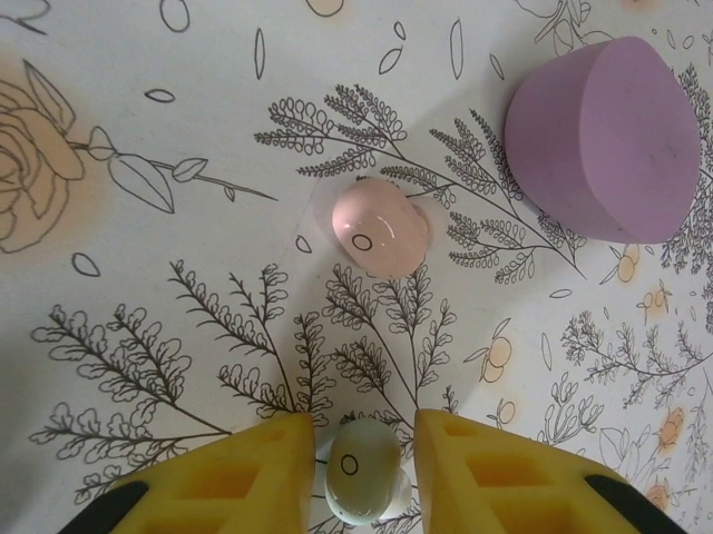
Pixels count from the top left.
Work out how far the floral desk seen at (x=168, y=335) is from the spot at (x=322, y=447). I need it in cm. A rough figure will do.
approx. 4 cm
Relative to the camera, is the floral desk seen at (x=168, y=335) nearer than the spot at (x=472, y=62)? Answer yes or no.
yes
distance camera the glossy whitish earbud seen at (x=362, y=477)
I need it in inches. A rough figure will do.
approx. 3 in
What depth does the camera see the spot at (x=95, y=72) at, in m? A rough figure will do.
approx. 0.07 m
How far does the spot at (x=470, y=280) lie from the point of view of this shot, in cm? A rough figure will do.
approx. 11 cm
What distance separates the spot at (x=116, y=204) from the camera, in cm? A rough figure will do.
approx. 7 cm
